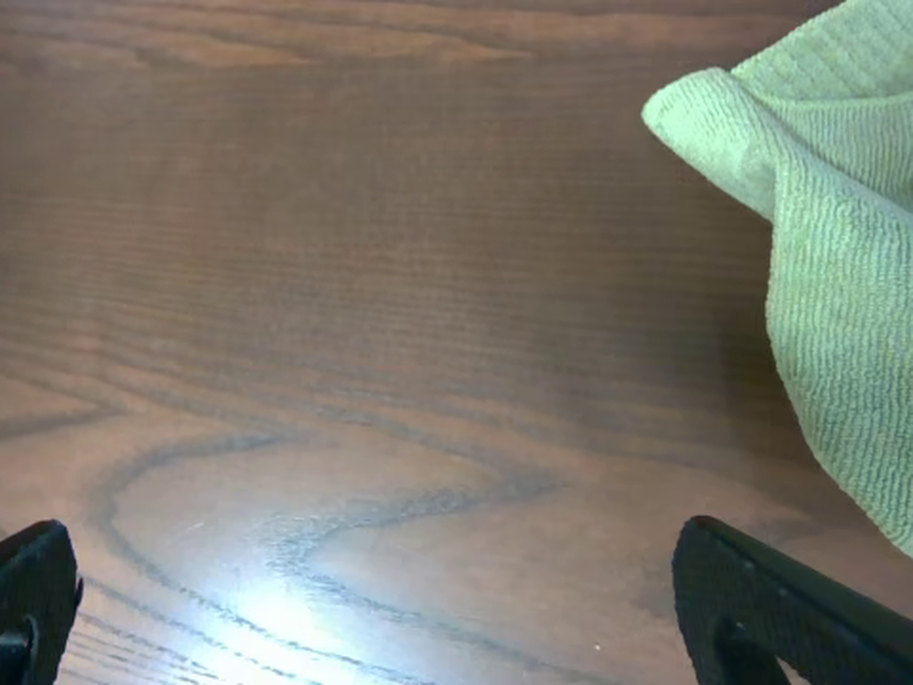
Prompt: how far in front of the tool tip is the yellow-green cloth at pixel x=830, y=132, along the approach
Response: Around 6.3 inches.

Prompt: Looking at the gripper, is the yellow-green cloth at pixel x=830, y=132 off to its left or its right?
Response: Right.

